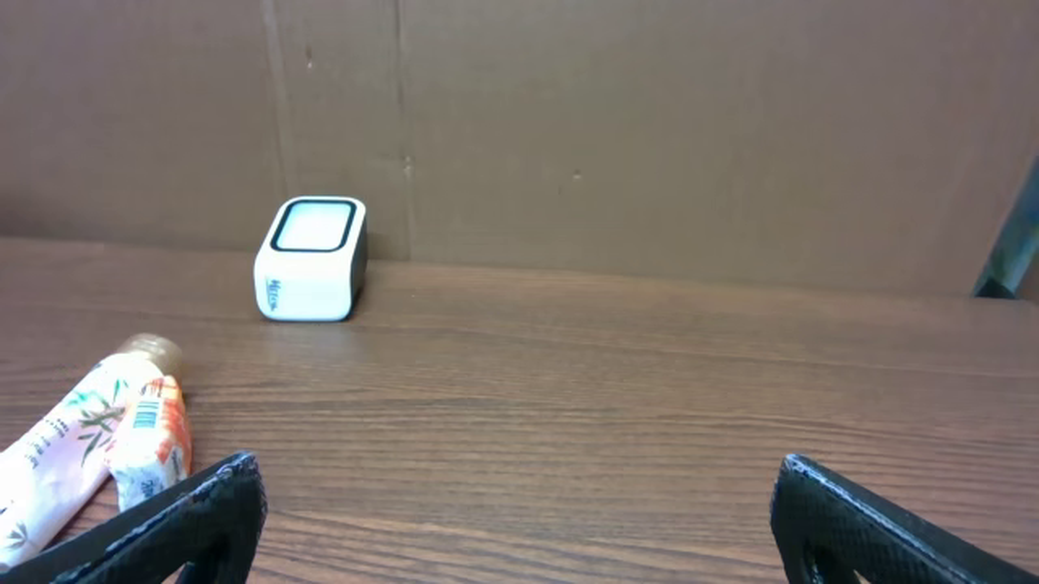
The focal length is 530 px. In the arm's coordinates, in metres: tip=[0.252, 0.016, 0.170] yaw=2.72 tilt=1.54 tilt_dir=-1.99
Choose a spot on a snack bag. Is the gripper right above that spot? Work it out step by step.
Snack bag: pixel (150, 448)
Going straight down, the gripper lands: below the image
Error right in the image ≈ -0.194 m
Error up in the image ≈ 0.141 m
Image right, in the arm's axes = (cos(yaw), sin(yaw)) = (cos(2.72), sin(2.72)) = (-0.912, 0.409)
Image up, in the arm's axes = (-sin(yaw), cos(yaw)) = (-0.409, -0.912)
Move = error right × image right + error up × image up = -0.194 × (-0.912, 0.409) + 0.141 × (-0.409, -0.912) = (0.119, -0.208) m
New position = tip + move = (0.252, 0.016) + (0.119, -0.208) = (0.371, -0.192) m
Length of the move = √(0.119² + (-0.208)²) = 0.240 m
Lined up (within 0.02 m)? 0.240 ≥ 0.02, so no
